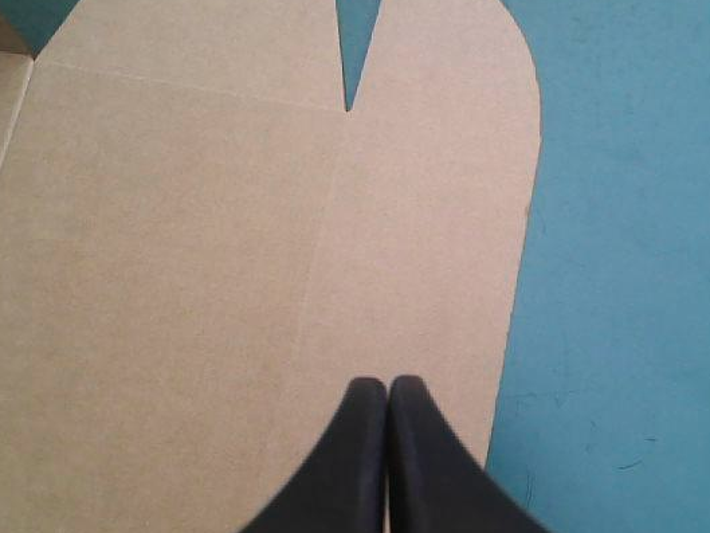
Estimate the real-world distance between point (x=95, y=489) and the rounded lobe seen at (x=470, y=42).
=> 29.2cm
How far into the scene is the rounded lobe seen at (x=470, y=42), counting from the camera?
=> 34.9cm
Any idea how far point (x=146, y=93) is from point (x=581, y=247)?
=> 24.4cm
